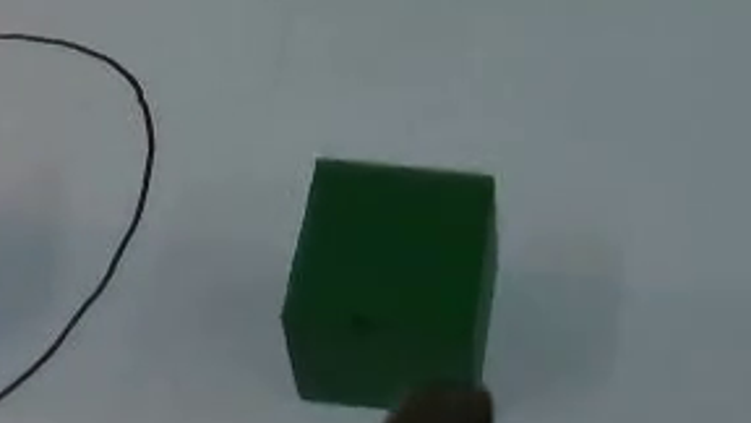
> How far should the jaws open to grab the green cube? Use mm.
52
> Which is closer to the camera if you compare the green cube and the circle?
green cube
